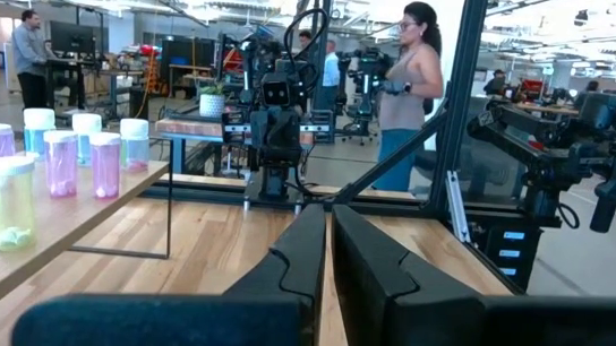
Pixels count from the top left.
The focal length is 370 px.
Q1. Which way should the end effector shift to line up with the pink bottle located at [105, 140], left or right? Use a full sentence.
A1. The pink bottle located at [105, 140] lies to the gripper's left.

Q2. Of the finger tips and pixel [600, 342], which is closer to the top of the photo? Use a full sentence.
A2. The finger tips are nearer the top of the photo than pixel [600, 342].

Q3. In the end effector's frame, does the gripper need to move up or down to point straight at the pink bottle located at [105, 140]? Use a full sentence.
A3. For pointing at the pink bottle located at [105, 140], the required vertical shift in the gripper's frame is down.

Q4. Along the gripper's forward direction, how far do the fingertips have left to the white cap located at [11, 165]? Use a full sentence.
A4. Projected onto the approach axis, the distance from the fingertips to the white cap located at [11, 165] comes to 12.5cm.

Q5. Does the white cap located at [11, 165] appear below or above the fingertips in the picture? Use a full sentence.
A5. In the picture, the white cap located at [11, 165] is above the fingertips.

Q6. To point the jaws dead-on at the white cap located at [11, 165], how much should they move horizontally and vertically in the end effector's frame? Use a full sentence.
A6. To center the white cap located at [11, 165] on the tool axis, the gripper moves 20.0cm left and 3.0cm down.

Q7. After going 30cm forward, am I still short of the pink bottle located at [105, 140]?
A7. no

